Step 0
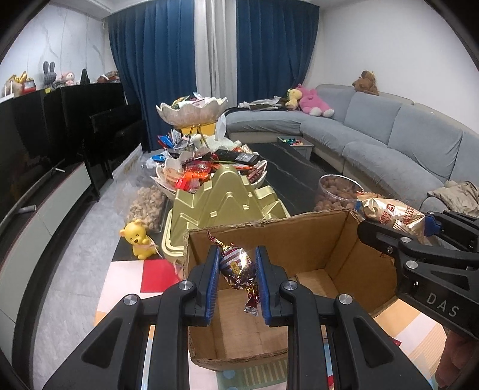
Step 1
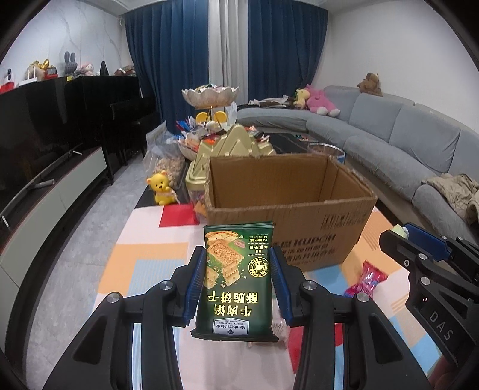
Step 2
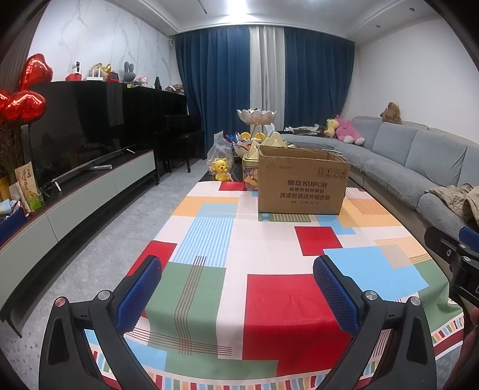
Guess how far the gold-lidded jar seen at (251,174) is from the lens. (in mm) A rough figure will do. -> 600 millimeters
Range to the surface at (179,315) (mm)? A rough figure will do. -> 217 millimeters
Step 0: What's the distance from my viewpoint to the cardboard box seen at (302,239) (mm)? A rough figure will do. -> 243 millimeters
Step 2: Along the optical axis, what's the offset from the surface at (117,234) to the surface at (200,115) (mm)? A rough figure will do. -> 1633 millimeters
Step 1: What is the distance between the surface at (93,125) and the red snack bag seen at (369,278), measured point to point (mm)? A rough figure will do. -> 1935 millimeters
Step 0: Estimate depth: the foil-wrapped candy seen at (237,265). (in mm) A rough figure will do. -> 109 millimeters
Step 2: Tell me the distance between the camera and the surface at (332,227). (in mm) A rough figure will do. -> 408 millimeters
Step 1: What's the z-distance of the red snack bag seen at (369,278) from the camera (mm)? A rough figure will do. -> 227 millimeters
